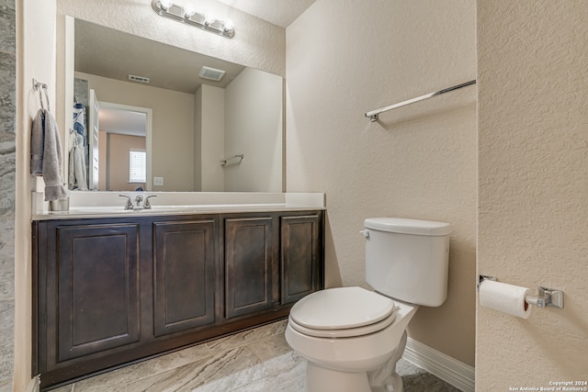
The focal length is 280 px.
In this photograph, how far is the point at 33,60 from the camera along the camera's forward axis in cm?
112

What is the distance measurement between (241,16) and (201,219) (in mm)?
1747

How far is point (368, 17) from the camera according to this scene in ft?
5.49

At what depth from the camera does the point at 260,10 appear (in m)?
2.22

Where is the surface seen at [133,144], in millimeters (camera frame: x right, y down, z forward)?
(-1111, -356, 1905)

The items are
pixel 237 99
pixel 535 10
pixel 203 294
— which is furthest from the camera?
pixel 237 99

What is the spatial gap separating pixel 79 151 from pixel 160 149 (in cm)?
47

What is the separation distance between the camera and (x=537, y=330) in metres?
0.66

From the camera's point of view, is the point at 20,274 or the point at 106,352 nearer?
the point at 20,274

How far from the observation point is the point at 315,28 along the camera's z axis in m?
2.13

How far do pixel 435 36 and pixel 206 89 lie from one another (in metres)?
1.63

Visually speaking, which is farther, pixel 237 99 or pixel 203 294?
pixel 237 99

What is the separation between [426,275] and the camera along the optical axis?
1197 mm

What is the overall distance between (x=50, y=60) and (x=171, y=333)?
1580mm

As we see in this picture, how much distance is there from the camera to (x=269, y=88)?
7.94 feet

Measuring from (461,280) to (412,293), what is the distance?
0.24m

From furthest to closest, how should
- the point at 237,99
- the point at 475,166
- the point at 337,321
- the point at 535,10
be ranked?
1. the point at 237,99
2. the point at 475,166
3. the point at 337,321
4. the point at 535,10

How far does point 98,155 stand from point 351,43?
1.79 m

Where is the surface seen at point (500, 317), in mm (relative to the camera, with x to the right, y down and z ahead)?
(540, 318, 721)

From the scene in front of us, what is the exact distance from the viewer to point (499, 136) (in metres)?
0.71

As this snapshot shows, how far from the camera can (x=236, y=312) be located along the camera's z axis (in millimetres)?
1669

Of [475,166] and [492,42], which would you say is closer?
[492,42]

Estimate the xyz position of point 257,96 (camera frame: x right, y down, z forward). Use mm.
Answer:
(-313, -856, 2373)
